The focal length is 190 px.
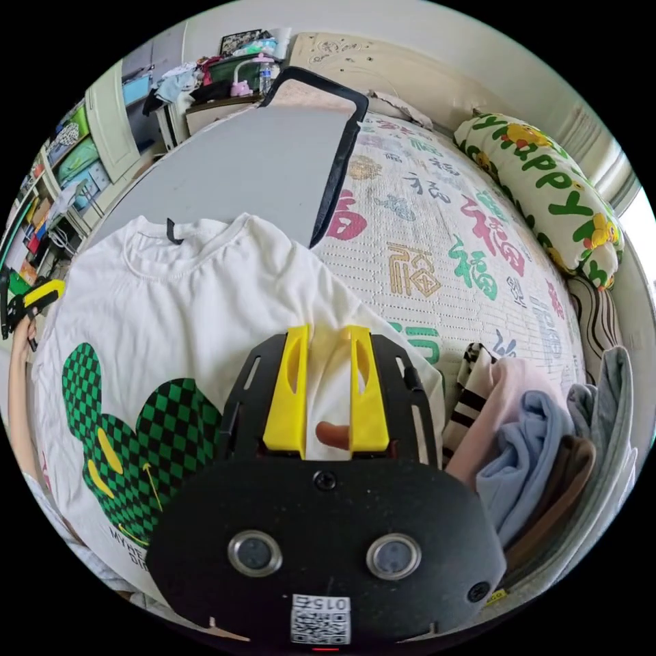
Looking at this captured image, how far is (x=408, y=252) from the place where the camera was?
0.776 ft

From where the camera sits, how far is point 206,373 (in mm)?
133

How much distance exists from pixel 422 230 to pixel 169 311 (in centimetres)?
35.0

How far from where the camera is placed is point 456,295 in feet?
0.730

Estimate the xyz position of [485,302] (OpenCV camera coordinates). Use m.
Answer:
(0.231, -0.044, 0.228)

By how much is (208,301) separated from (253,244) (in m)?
0.071

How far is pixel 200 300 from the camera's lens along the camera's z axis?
0.154 metres

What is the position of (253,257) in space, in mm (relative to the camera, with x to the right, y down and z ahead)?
(-74, -73, 172)

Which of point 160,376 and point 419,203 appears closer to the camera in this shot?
point 160,376

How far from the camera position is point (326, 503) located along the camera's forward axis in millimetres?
38

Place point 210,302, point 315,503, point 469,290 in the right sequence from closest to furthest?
point 315,503, point 210,302, point 469,290

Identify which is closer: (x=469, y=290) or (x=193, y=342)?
(x=193, y=342)

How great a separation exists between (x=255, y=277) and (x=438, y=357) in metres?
0.207

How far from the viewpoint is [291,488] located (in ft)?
0.137

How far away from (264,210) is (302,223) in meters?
0.058

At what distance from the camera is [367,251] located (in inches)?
8.95

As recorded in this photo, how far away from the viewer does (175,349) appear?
0.139 metres

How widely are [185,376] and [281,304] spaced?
105 mm

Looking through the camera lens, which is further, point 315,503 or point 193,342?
point 193,342

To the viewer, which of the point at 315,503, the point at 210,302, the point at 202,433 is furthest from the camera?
the point at 210,302

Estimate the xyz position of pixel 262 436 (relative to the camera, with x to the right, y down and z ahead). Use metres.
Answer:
(-0.024, 0.038, 0.060)

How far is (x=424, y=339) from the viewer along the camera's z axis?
19.7 cm

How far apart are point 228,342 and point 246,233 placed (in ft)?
0.384
